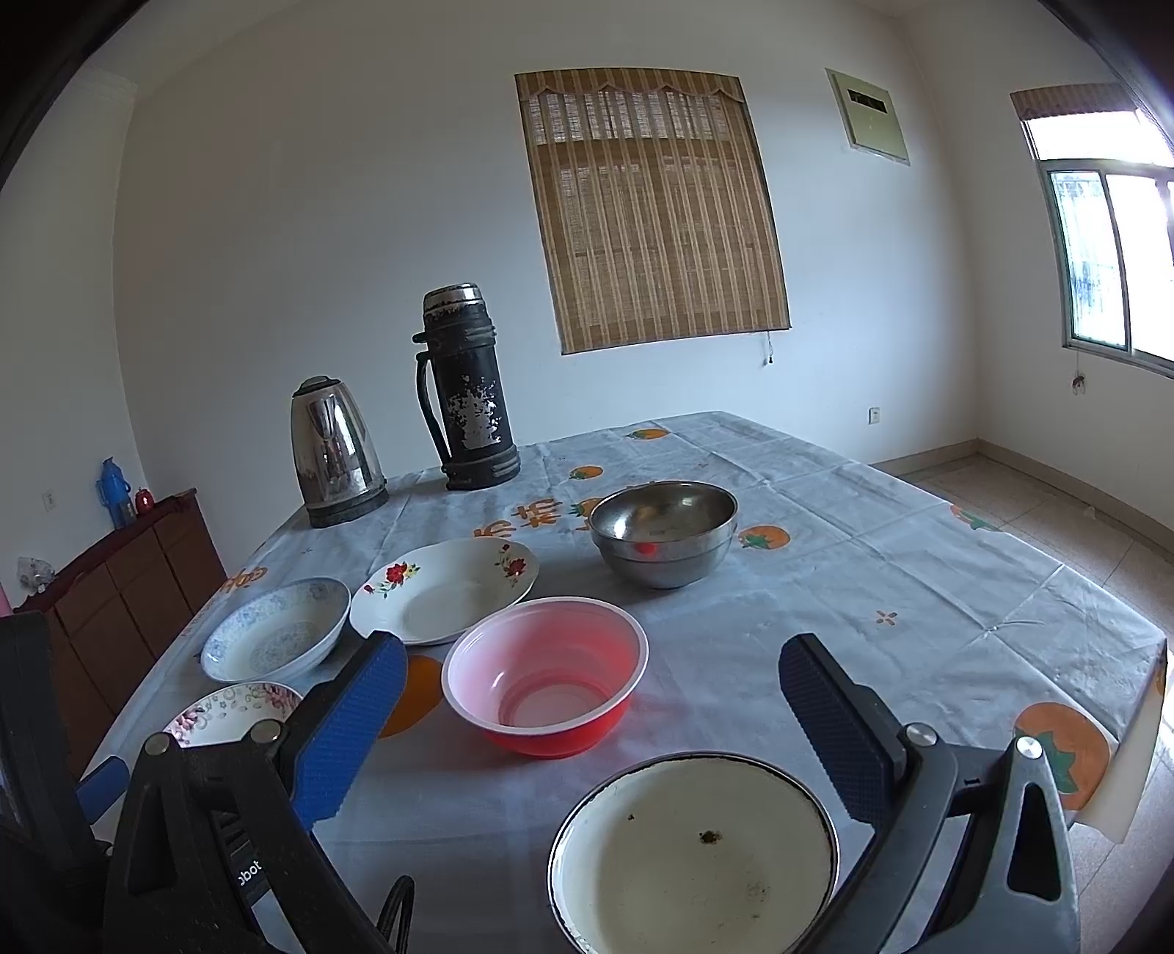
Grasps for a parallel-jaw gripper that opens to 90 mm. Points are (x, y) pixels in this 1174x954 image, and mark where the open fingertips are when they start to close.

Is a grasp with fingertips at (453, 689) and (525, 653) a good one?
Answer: No

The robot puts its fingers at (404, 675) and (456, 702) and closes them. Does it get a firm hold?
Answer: No

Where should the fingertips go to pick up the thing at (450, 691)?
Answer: [[558, 718], [599, 791]]

